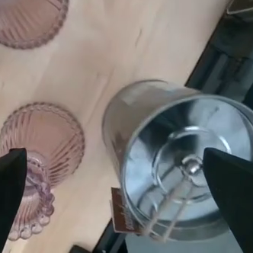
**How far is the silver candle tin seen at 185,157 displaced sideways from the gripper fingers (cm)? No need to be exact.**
3 right

